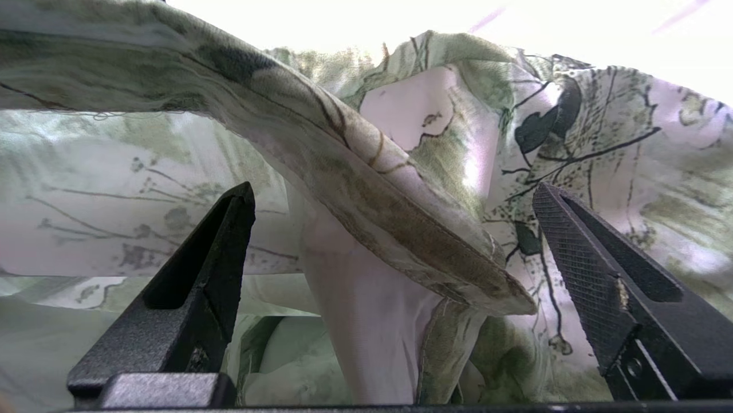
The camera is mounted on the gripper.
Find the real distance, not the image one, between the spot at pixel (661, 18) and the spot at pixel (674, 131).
5.3 centimeters
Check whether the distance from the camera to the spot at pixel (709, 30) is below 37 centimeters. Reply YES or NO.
YES
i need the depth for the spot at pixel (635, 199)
17.1 centimeters
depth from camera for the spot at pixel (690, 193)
15.9 centimeters
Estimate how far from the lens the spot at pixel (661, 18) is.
16.7 centimeters
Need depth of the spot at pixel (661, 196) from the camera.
16.5 centimeters
